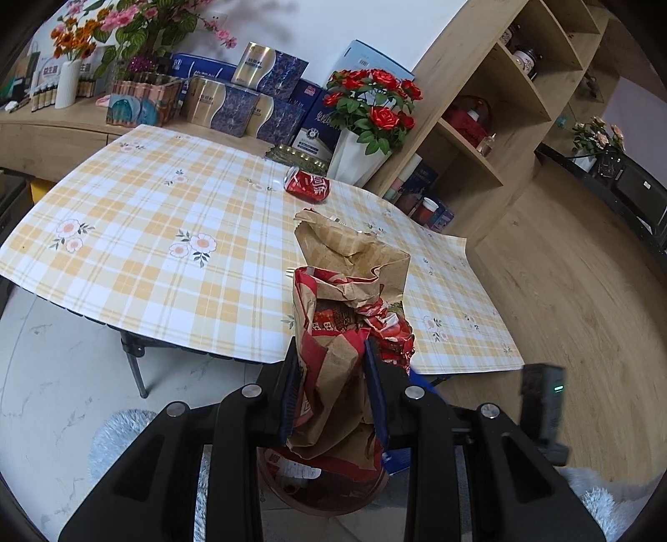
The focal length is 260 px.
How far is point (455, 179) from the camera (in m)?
1.03
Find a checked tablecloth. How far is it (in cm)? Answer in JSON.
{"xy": [166, 234], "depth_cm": 29.6}
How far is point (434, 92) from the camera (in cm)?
61.7
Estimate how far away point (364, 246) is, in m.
0.16
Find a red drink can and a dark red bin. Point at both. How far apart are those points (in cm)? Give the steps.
Red drink can: pixel (307, 190), depth ≈ 54.1 cm
Dark red bin: pixel (325, 496), depth ≈ 39.8 cm
Difference in the image plane ≈ 66.0 cm
Depth difference = 54.1 − 39.8 = 14.3 cm
Straight-line distance = √(difference in the image plane² + depth difference²) = √(66.0² + 14.3²) = 67.5 cm
